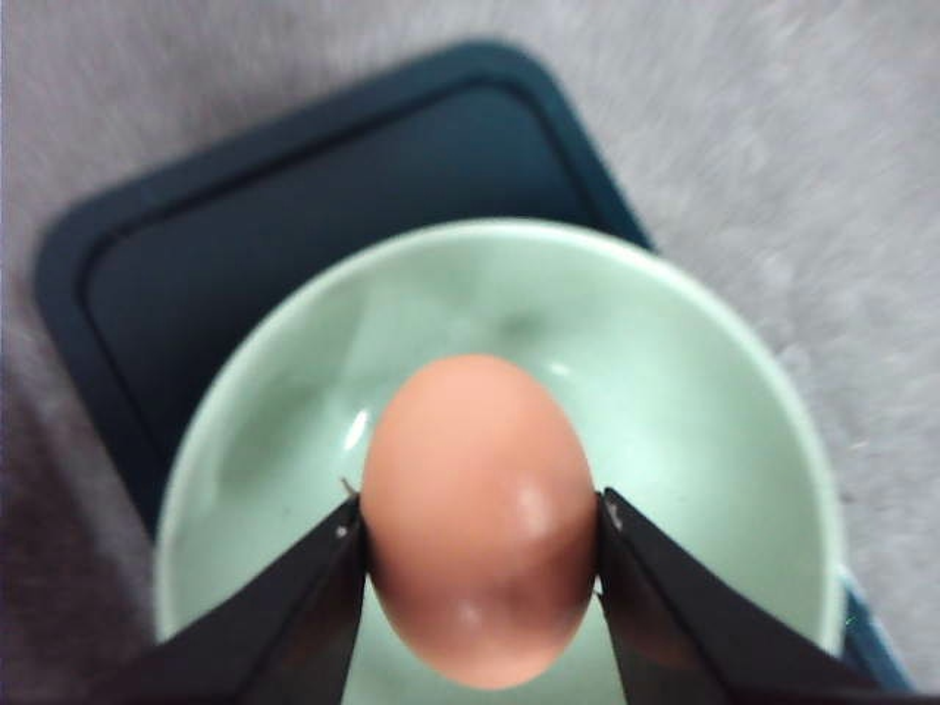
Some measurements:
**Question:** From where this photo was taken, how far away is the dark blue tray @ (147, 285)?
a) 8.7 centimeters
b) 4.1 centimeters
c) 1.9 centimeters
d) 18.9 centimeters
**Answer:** d

